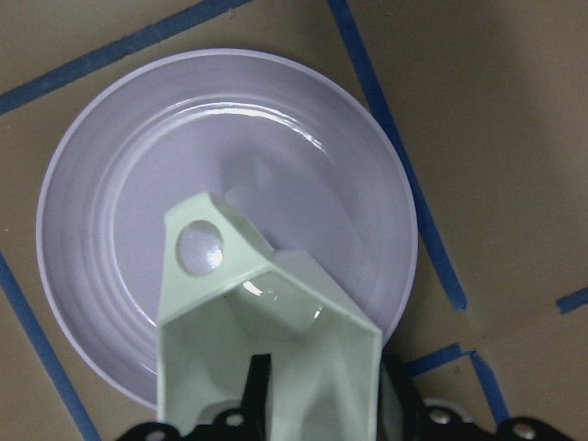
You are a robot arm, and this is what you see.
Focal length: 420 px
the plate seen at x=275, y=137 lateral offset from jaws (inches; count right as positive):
-1.0
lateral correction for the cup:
left
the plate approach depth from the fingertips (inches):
3.5
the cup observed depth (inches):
8.9
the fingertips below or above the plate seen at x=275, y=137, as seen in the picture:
below
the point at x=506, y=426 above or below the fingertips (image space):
below
